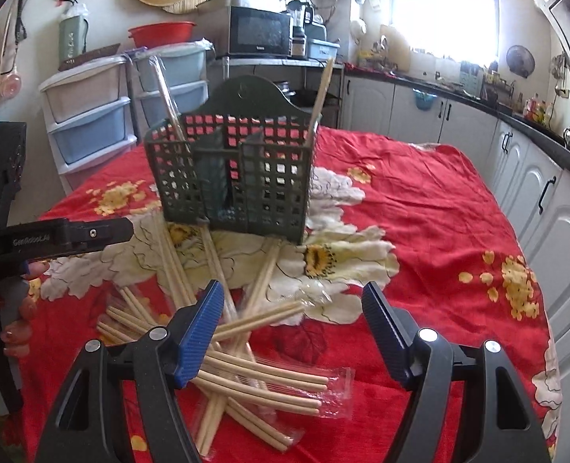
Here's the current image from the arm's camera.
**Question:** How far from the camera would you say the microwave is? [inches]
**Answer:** 34.4 in

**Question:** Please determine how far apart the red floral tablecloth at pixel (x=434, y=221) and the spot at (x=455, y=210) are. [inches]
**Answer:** 2.3 in

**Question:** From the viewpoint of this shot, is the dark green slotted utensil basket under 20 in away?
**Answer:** yes

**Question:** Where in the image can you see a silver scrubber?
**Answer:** I can't find the silver scrubber in this picture.

